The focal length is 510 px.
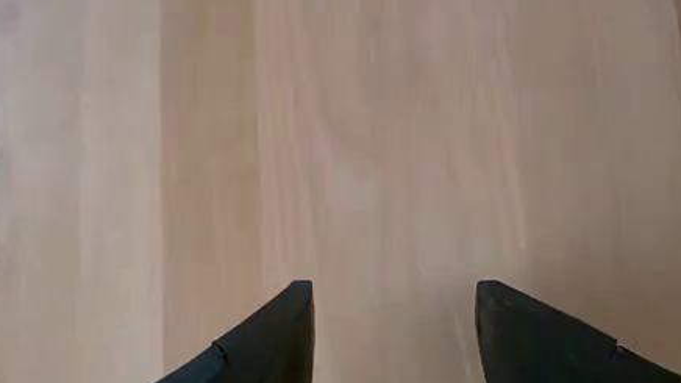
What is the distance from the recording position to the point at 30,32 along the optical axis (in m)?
0.261

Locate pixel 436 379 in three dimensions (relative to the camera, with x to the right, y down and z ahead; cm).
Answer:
(3.0, 5.9, 15.7)

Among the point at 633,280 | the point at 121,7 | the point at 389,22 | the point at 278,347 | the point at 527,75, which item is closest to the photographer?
the point at 278,347

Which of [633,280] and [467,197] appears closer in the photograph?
[633,280]

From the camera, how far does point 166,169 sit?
212mm

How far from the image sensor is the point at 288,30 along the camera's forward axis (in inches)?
7.89

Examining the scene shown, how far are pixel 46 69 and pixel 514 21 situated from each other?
0.217 metres

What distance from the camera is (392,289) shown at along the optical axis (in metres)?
0.167

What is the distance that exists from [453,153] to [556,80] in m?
0.038

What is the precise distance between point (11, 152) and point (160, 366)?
13.8 cm

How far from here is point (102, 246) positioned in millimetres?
219

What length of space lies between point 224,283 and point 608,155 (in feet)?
0.455

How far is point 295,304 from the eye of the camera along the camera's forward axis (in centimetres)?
9.2

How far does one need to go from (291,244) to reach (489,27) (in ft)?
0.330

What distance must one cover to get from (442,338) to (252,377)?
10.6 cm

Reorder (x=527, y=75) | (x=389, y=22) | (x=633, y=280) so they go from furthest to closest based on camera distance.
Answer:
(x=389, y=22) → (x=527, y=75) → (x=633, y=280)

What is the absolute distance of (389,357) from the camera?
16.3 cm

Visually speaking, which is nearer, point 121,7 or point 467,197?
point 467,197

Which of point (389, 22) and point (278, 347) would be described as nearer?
point (278, 347)

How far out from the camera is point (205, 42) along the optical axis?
0.215 metres

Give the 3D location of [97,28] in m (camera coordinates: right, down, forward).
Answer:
(-0.114, -0.076, 0.242)

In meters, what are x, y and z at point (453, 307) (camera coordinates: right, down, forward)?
(0.036, 0.037, 0.158)

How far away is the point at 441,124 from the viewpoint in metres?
0.171
